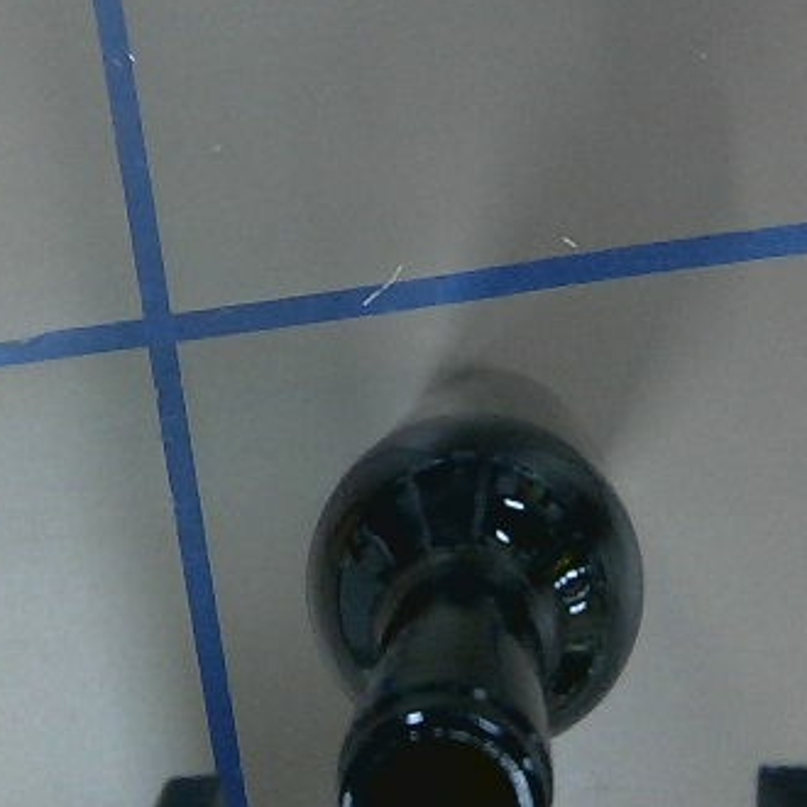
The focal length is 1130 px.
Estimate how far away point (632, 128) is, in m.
0.37
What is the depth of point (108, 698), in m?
0.41
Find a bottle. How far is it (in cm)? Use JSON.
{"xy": [475, 558], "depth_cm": 20.7}
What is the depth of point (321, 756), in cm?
40.6
